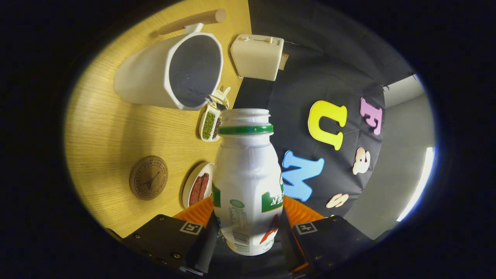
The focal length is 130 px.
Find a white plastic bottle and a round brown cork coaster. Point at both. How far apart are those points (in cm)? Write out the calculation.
White plastic bottle: pixel (247, 186), depth ≈ 7.6 cm
Round brown cork coaster: pixel (148, 173), depth ≈ 16.3 cm
Gap in the image plane ≈ 17.7 cm
Depth gap = 16.3 - 7.6 = 8.7 cm
Distance = √(gap in the image plane² + depth gap²) = √(17.7² + 8.7²) = 19.7 cm
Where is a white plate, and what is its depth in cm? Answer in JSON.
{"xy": [204, 169], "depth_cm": 34.1}
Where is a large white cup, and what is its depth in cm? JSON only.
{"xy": [167, 76], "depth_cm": 5.2}
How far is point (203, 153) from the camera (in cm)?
39.9
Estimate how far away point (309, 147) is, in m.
0.740
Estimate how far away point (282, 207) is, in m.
0.095
